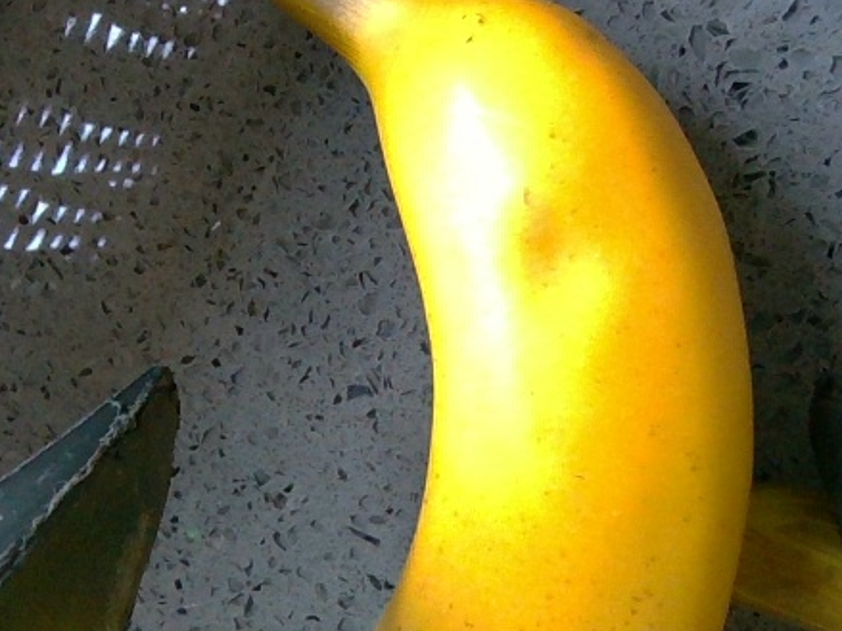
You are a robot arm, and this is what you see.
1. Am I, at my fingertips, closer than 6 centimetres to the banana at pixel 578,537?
yes
